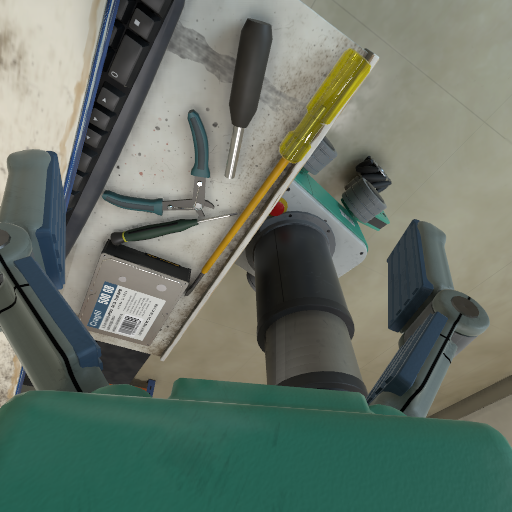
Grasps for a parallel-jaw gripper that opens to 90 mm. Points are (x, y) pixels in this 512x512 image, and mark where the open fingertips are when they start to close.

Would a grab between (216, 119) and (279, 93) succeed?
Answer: Yes

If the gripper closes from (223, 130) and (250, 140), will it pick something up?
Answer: Yes

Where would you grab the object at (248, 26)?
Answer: [[215, 101], [268, 113]]

